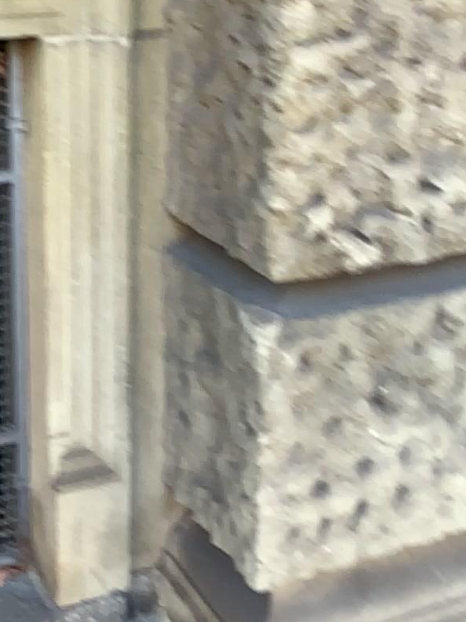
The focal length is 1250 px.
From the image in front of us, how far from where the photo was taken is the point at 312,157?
1.77 metres

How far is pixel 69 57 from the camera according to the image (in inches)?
76.6

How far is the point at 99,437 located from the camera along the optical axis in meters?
2.23

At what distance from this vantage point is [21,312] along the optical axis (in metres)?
2.17

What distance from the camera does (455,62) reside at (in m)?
1.82

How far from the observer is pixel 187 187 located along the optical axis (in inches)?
81.1

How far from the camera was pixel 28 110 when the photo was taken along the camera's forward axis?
6.57ft

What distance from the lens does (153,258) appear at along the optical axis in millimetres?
2157

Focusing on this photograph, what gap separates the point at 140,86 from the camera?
2042 mm
